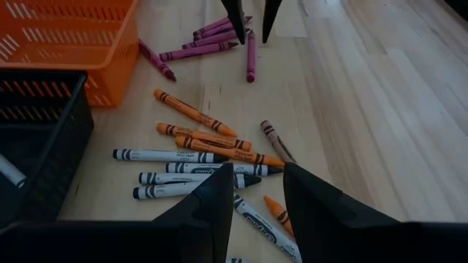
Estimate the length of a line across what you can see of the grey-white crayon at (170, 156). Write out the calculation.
Actual size ≈ 9.1 cm
Endpoints: (112, 154), (227, 158)
Size in the image = sqrt((227 - 112)^2 + (158 - 154)^2) = 115 px
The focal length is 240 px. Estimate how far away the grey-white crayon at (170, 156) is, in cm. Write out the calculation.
Distance = focal length * actual size / size in the image = 240 * 9.1 / 115 = 19.0 cm
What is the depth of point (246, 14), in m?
0.333
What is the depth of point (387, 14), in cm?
35.4
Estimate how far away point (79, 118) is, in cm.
17.1
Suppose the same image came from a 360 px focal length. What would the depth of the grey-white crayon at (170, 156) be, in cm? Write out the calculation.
Distance = focal length * actual size / size in the image = 360 * 9.1 / 115 = 28.5 cm
